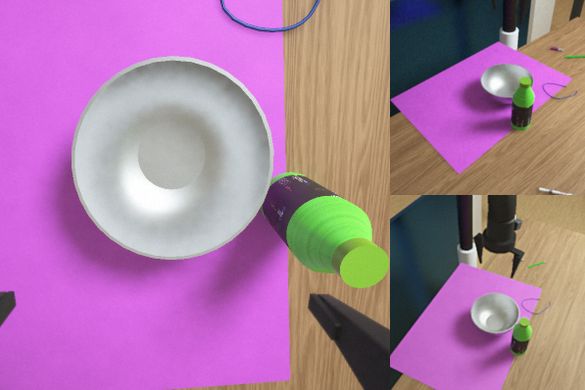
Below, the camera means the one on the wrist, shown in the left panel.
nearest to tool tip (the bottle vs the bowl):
bottle
